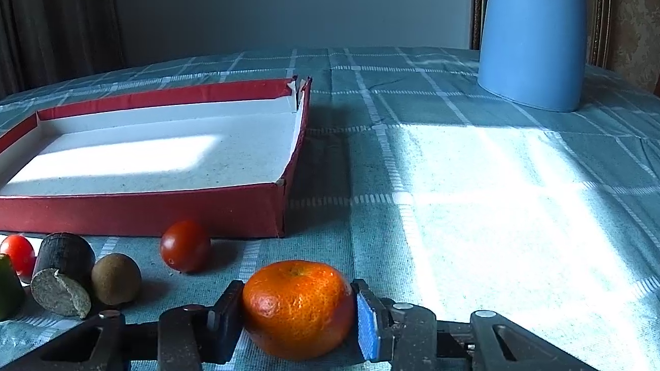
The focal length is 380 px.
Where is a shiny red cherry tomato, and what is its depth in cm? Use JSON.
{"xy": [184, 244], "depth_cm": 18.3}
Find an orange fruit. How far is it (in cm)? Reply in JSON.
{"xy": [299, 305], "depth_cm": 11.4}
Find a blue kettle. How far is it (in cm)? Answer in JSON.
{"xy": [533, 36], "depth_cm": 34.6}
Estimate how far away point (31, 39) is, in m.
0.85
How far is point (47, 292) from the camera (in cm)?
15.4
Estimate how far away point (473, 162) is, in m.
0.27
